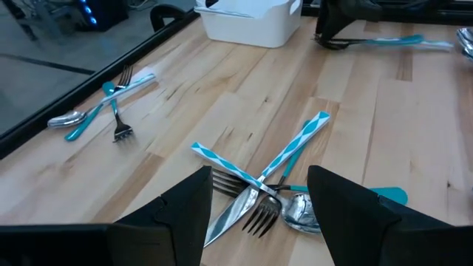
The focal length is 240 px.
The horizontal offset in the image from the tool tip to the teal-and-white handle at (321, 119) is 92 millimetres to the right.
For the fingertips to be even with the teal-and-white handle at (321, 119), the arm must advance 192 millimetres.
The approach-axis offset between the TCP and the white bin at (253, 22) is 392 millimetres.
In the wrist camera image, pointing straight at the white bin requires the gripper to move up.
